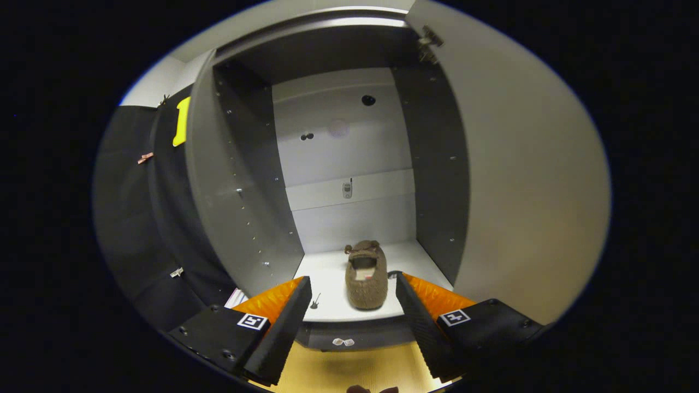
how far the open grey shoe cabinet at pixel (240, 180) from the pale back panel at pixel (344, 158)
246 millimetres

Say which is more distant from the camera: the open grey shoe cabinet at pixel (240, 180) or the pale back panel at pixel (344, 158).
The pale back panel

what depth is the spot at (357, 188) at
434 millimetres

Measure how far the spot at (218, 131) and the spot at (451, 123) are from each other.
331 millimetres

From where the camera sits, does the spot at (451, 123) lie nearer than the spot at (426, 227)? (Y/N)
Y

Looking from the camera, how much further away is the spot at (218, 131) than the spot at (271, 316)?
102 millimetres

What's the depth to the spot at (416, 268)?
348 millimetres

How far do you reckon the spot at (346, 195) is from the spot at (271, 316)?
377 millimetres

